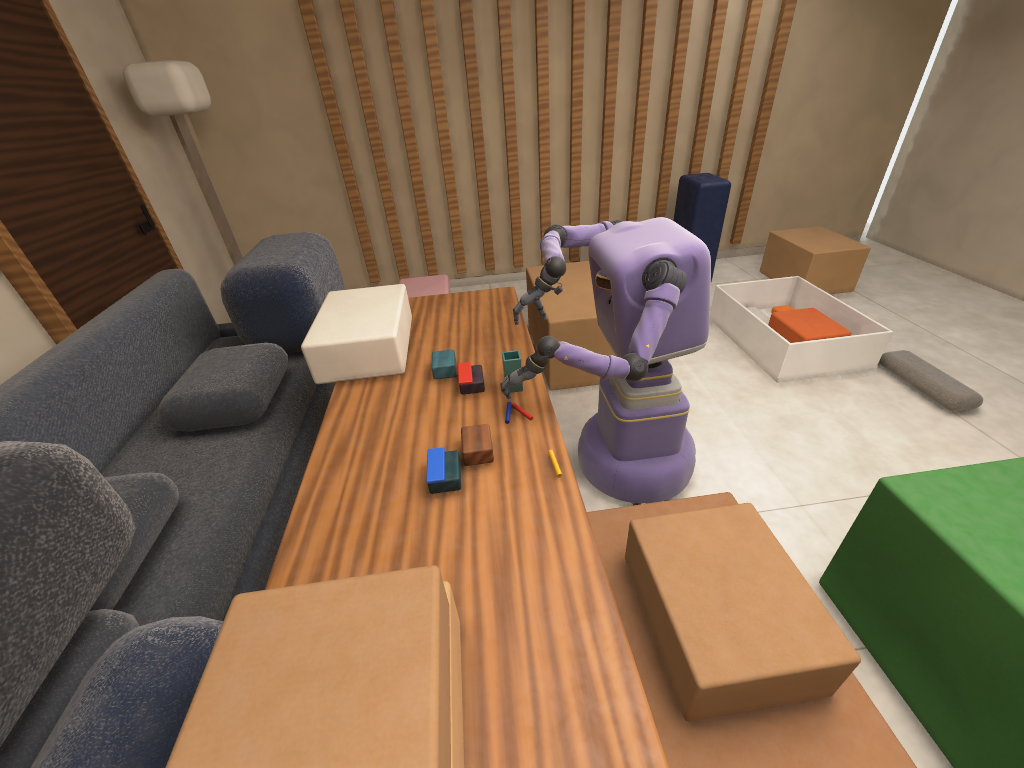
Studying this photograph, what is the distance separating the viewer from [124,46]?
2979mm

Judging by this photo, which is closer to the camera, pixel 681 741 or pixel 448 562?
pixel 448 562

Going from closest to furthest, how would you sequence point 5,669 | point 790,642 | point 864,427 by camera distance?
1. point 5,669
2. point 790,642
3. point 864,427

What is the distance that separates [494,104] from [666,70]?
1.395 metres

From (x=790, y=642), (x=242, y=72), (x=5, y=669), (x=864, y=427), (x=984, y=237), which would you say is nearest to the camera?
(x=5, y=669)

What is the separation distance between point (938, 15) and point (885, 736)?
5.174 meters

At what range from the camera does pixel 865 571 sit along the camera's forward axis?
1528 millimetres

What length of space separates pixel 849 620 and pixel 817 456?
0.907 metres

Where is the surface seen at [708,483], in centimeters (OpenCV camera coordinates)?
(96.3, 48.8, 221.3)

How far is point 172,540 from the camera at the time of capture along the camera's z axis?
1.472m

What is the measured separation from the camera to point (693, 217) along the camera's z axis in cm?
367.5

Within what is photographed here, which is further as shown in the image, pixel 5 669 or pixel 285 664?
pixel 5 669

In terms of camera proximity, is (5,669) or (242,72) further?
(242,72)

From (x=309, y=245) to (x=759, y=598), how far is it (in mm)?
2540

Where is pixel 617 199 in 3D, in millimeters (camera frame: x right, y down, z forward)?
(962, -1682, 4116)

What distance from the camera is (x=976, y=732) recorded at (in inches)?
47.99

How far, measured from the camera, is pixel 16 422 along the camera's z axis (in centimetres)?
147.6

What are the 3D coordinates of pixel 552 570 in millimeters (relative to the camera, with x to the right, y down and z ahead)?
(94, 434, 1051)

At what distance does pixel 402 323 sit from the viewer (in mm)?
1844

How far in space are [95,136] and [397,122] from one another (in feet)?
6.204

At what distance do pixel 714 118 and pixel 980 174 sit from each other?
215.7cm

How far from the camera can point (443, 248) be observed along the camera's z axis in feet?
13.696

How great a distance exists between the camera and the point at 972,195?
12.244ft
